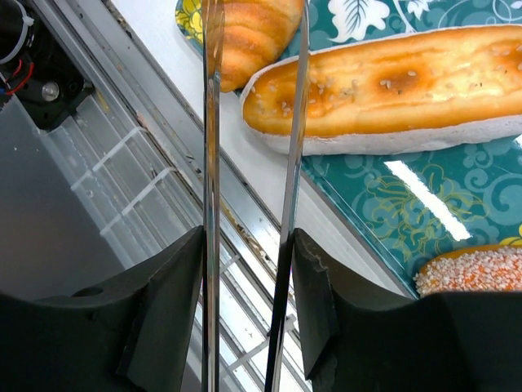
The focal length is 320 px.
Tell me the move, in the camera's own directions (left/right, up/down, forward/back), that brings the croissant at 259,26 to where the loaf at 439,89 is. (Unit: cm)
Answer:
10.6 centimeters to the right, 5.5 centimeters down, 3.3 centimeters back
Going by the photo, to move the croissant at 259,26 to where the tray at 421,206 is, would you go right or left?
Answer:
right
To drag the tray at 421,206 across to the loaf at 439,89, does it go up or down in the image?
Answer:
up
